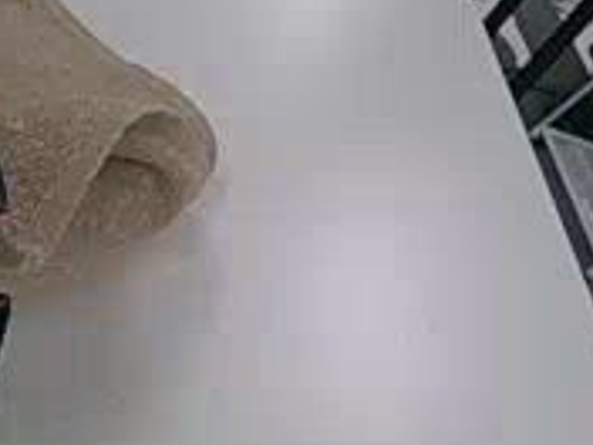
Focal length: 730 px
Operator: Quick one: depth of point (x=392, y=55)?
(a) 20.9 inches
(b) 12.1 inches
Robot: a
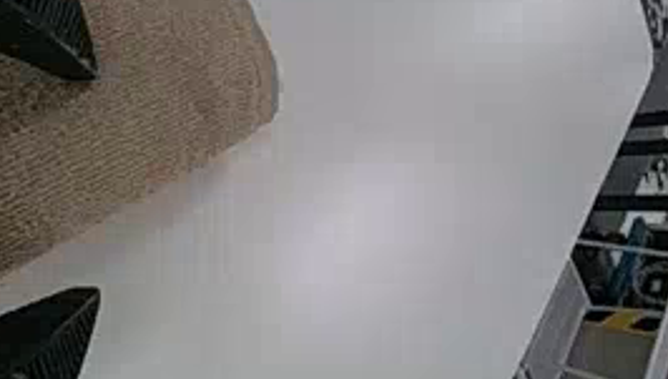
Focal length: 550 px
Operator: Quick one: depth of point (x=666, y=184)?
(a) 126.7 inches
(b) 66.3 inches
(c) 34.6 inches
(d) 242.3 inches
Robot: a
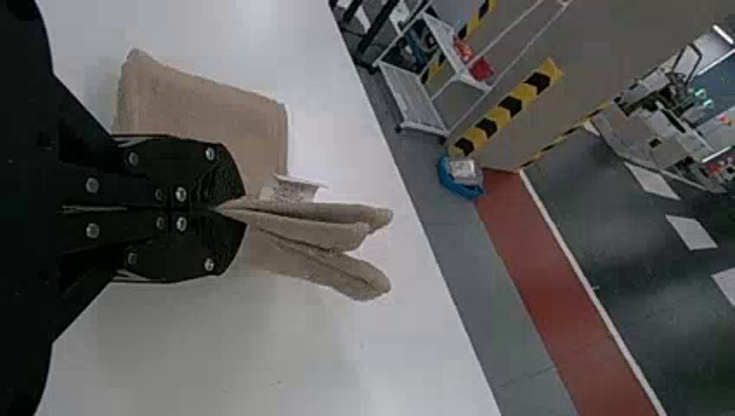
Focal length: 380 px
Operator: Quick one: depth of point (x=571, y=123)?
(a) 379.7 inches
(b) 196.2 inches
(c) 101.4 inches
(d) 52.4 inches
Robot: c
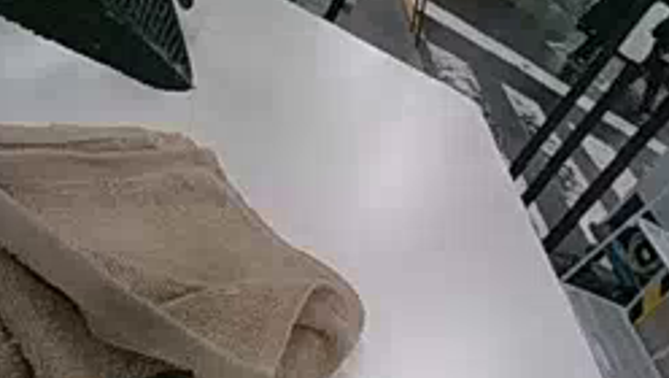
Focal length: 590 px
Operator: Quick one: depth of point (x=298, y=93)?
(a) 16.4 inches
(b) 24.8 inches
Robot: b
